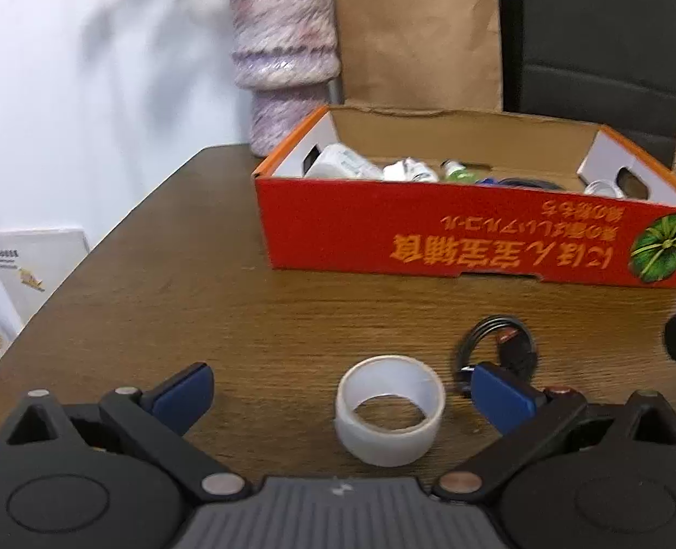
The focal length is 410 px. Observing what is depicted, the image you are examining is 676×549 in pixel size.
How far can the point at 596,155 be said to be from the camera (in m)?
0.382

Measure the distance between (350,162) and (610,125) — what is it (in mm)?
369

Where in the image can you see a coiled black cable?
[506,353]

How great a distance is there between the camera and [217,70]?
1.787 ft

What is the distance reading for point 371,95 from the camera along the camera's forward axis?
49.2 centimetres

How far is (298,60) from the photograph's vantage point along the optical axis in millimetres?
418

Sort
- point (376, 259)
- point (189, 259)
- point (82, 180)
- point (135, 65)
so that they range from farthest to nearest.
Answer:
point (82, 180) → point (135, 65) → point (189, 259) → point (376, 259)

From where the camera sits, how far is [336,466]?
165 millimetres

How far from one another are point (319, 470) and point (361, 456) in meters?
0.020

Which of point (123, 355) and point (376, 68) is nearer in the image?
point (123, 355)

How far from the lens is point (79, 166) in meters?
0.658

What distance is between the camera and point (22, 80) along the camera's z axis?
0.552 metres

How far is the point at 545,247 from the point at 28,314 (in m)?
1.244

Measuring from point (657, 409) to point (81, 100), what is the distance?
82.2 centimetres

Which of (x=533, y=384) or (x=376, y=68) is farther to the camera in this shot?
(x=376, y=68)

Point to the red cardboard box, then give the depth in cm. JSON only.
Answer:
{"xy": [482, 245], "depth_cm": 25.1}

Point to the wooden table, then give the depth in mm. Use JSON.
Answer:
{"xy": [182, 295], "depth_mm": 274}

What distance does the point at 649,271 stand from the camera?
0.236 metres

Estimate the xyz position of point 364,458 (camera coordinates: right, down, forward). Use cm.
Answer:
(1.1, 7.9, 16.2)

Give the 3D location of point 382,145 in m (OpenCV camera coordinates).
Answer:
(0.051, -0.150, 0.453)
